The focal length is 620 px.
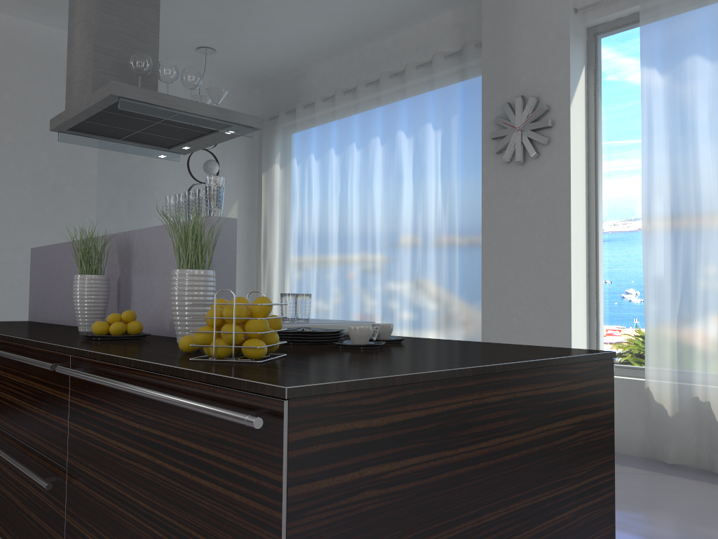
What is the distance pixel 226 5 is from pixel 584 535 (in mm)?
4967

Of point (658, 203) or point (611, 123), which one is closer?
point (658, 203)

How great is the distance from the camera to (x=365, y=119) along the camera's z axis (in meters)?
5.98

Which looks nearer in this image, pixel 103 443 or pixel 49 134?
pixel 103 443

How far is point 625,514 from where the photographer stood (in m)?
2.96

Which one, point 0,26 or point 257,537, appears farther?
point 0,26

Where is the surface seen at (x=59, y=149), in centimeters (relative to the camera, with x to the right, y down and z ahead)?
(-245, -99, 510)

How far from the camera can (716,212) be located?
3700 millimetres

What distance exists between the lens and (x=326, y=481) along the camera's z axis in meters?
1.14

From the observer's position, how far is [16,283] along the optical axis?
15.9 feet

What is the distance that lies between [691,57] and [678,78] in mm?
138

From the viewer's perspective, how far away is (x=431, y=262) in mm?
5346

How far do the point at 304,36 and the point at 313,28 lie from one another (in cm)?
21

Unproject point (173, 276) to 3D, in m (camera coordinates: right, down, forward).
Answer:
(-0.61, 0.02, 2.06)

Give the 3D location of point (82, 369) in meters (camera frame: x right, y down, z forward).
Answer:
(-0.80, 0.29, 1.80)

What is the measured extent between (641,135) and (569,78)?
0.64 metres

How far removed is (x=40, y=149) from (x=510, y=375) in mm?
4690

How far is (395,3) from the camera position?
524cm

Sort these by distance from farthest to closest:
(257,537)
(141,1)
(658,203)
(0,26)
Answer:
(0,26) > (658,203) > (141,1) > (257,537)

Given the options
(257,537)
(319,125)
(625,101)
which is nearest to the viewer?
(257,537)

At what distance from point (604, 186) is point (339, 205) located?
2609 millimetres

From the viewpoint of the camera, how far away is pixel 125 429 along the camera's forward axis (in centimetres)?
157

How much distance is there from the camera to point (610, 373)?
1932mm
